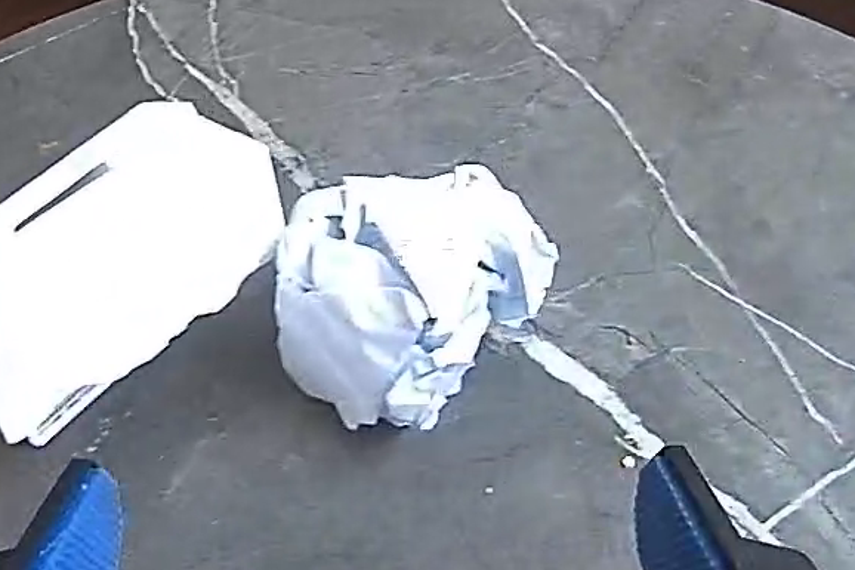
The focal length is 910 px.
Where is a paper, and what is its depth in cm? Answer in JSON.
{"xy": [397, 276], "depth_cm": 17.1}
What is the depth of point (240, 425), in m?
0.190
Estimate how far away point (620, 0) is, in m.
0.285
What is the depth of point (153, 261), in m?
0.172
